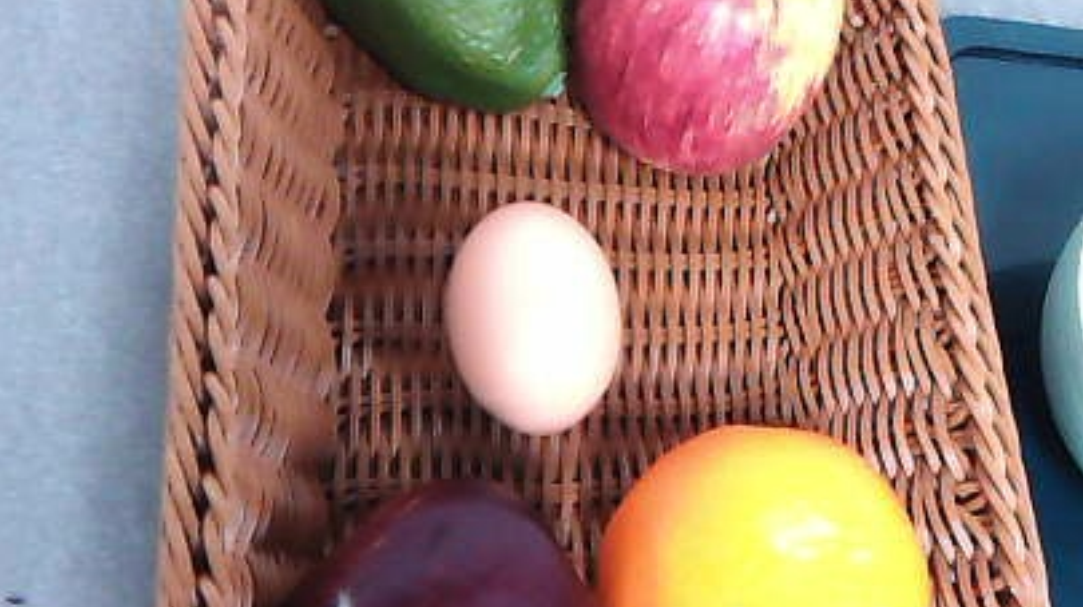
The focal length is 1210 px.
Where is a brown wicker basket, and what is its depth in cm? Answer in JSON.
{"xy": [803, 290], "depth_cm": 35.5}
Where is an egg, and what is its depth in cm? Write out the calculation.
Position in the image: (528, 298)
Opposite edges: (532, 204), (532, 434)
Size in the image = 434 - 204 = 230 px
Actual size ≈ 5.8 cm
Depth = focal length · actual size / size in the image = 1210 · 5.8 / 230 = 30.5 cm
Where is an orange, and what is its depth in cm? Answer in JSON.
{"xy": [760, 565], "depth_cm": 26.5}
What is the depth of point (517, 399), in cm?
29.4
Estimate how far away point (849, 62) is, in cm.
35.5
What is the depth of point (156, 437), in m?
0.31
